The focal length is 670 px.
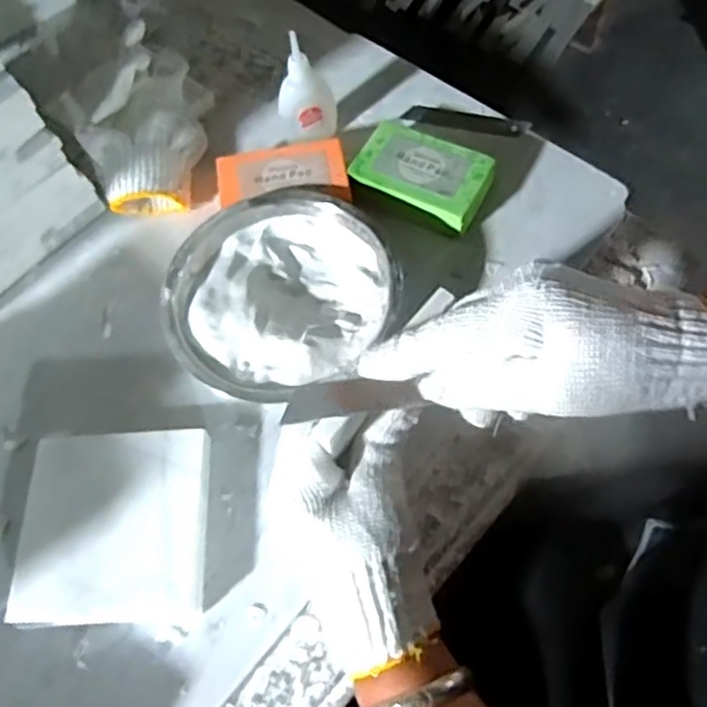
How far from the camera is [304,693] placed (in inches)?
15.30

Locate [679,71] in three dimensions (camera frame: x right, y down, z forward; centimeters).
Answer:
(81.2, -70.2, 158.1)

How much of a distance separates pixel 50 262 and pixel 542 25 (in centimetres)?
130.8

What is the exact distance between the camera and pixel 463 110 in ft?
1.75

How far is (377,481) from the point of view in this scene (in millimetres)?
343

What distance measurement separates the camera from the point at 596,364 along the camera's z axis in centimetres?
28.6

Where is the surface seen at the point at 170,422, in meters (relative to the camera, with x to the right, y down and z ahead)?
(-0.116, 0.043, 0.440)

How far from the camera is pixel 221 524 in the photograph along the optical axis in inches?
16.28

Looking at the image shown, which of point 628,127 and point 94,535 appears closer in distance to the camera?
point 94,535

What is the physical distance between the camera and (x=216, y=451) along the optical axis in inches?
16.88

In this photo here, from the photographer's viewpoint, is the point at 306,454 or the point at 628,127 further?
the point at 628,127

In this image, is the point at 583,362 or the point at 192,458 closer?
the point at 583,362

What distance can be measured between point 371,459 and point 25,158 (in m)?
0.30

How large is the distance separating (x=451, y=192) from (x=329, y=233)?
0.09m

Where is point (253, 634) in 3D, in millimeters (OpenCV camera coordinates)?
(-54, 152, 388)

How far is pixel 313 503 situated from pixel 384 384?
68 millimetres

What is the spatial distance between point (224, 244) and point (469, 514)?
0.24 m

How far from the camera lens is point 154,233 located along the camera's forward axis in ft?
1.62

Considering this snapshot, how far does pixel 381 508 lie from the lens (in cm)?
33.5

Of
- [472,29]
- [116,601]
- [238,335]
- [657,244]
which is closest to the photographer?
[116,601]

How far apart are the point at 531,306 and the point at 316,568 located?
17.1 cm

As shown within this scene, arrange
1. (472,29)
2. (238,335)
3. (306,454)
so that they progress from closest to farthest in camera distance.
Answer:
(306,454) < (238,335) < (472,29)

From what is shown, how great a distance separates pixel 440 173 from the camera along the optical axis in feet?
1.54
